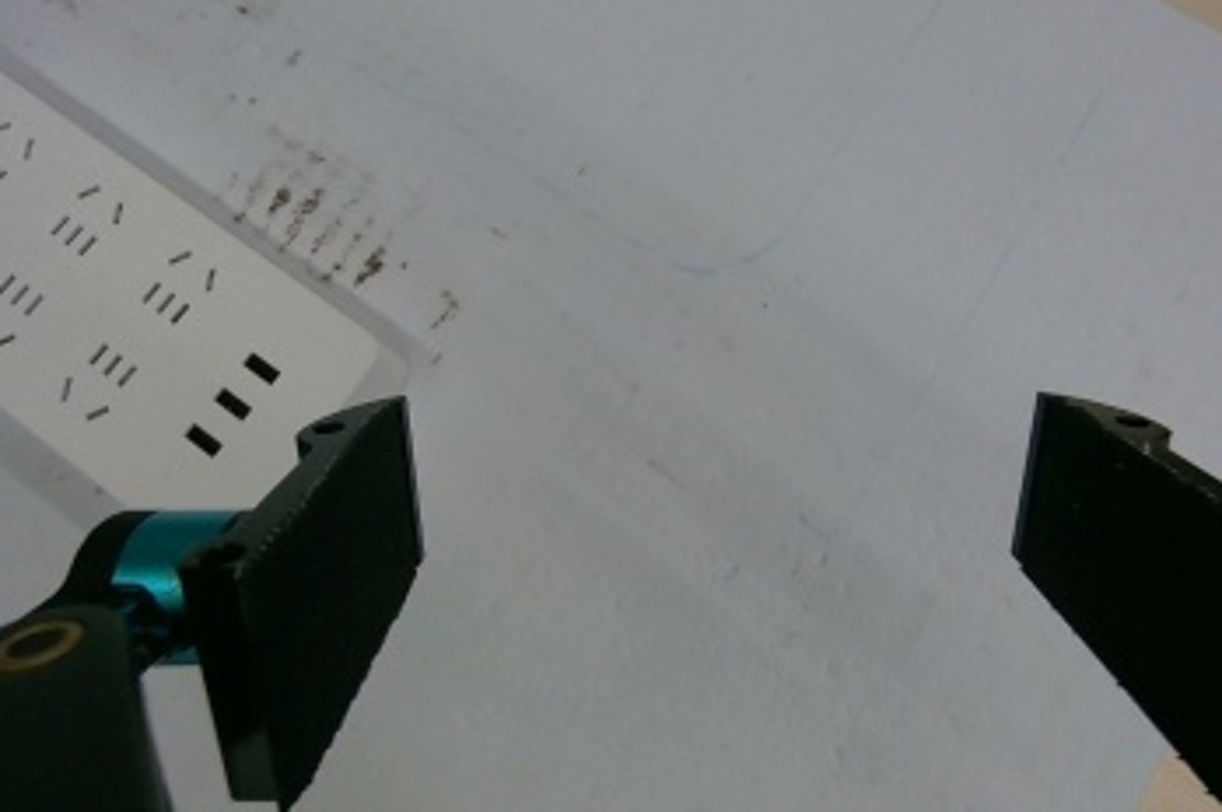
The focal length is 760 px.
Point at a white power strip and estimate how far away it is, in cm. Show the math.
Location: (159, 355)
Opposite edges: (5, 410), (166, 189)
Size in pixels = √((166 − 5)² + (410 − 189)²) = 273 px
Real size ≈ 8.6 cm
Depth = focal length × real size ÷ size in pixels = 760 × 8.6 ÷ 273 = 23.9 cm
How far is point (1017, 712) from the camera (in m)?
0.239
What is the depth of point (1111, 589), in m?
0.085
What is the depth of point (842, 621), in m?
0.246
